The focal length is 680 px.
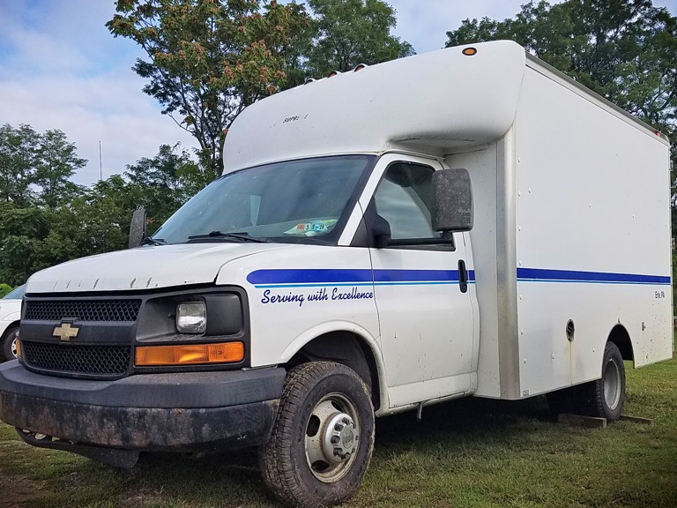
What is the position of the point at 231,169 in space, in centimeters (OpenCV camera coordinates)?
(-92, -72, 589)

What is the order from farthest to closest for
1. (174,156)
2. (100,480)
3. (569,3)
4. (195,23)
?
(569,3), (174,156), (195,23), (100,480)

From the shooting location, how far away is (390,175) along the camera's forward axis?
478 centimetres

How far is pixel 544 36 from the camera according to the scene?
27407 mm

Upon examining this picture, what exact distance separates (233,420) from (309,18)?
1807cm

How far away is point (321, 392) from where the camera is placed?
387 centimetres

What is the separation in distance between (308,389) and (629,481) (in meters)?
2.44

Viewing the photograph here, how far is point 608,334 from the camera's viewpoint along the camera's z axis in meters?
6.60

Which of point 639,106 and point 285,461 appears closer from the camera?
point 285,461

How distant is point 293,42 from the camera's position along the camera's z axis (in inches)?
787

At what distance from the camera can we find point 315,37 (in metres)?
22.7

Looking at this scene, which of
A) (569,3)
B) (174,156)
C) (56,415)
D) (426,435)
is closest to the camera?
(56,415)

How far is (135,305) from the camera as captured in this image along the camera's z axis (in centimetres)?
360

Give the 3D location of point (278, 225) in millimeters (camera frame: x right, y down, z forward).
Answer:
(-398, -189, 4510)

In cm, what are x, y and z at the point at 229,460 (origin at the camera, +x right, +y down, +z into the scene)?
(-78, 147, 488)

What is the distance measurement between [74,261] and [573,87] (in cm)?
452

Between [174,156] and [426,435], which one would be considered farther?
[174,156]

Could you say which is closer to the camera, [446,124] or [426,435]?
[446,124]

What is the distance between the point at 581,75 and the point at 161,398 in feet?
86.8

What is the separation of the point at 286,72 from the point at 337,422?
16.7m

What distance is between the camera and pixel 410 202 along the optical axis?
16.1 feet

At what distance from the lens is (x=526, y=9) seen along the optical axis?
91.8 feet

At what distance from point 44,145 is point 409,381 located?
40.6 m
